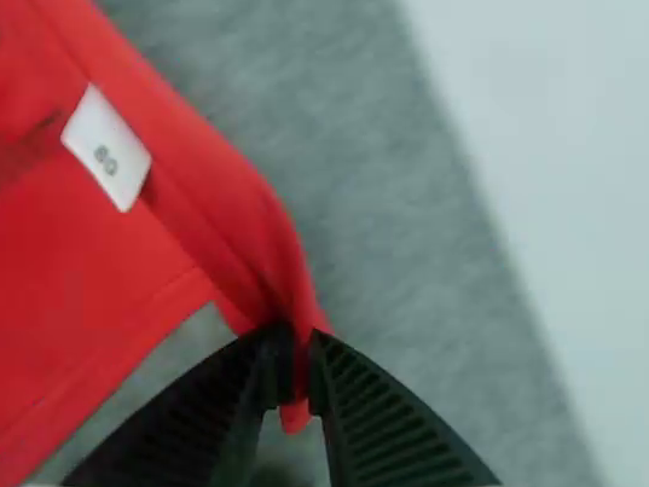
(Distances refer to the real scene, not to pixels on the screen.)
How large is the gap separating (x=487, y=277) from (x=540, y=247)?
0.137 feet

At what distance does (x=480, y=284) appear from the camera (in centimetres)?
35.8

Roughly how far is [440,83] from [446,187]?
0.204 feet

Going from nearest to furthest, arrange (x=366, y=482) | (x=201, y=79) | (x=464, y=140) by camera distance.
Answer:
(x=366, y=482)
(x=201, y=79)
(x=464, y=140)

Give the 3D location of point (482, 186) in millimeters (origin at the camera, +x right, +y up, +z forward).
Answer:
(100, 36, 342)

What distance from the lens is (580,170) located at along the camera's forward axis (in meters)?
0.291

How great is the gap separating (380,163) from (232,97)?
0.095 meters

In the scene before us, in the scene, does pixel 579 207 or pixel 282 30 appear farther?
pixel 579 207

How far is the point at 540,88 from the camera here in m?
0.285

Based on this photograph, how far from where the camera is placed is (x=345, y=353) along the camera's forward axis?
114mm

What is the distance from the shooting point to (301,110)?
263 mm

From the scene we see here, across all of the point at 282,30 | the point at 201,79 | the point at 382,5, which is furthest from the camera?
the point at 382,5

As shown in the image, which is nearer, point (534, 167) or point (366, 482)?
point (366, 482)

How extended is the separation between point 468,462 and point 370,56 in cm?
24.7

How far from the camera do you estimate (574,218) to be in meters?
0.308

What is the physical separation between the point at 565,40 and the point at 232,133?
167 mm

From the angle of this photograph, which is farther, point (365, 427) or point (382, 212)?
point (382, 212)

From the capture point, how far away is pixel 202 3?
227 millimetres

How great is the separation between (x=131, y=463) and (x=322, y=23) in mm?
236

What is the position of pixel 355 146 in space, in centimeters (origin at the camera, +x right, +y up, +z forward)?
(1.7, 5.1, 28.7)

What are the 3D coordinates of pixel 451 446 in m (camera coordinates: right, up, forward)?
(0.020, -0.032, 0.088)

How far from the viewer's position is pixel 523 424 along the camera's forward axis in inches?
15.59

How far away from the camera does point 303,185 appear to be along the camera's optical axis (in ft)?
0.875
